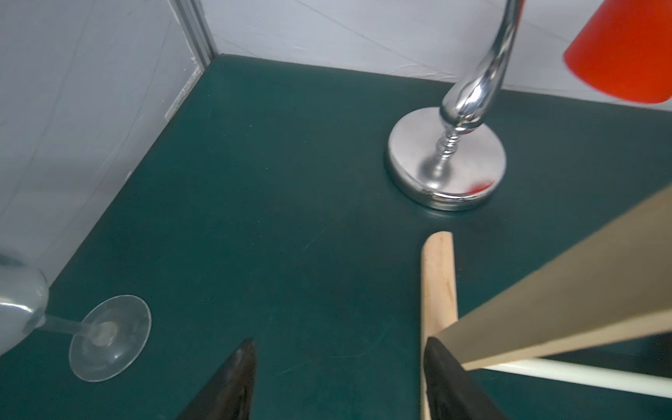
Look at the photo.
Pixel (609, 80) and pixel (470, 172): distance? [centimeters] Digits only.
13.2
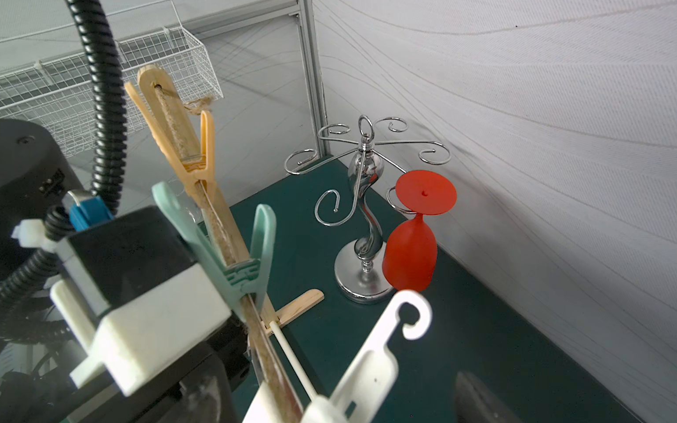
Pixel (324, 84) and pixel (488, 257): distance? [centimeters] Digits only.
56.3
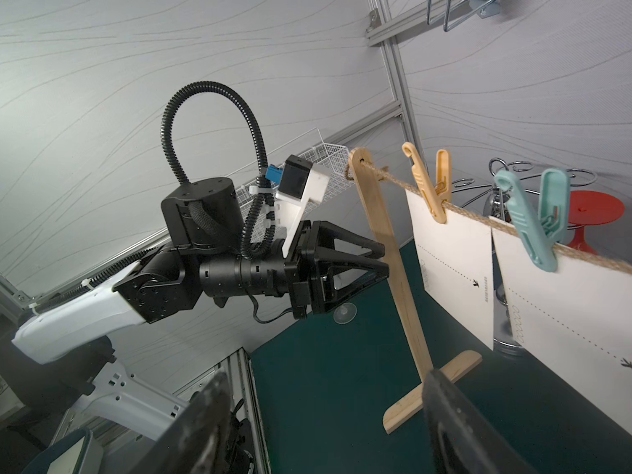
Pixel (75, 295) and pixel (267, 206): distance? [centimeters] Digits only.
29.0
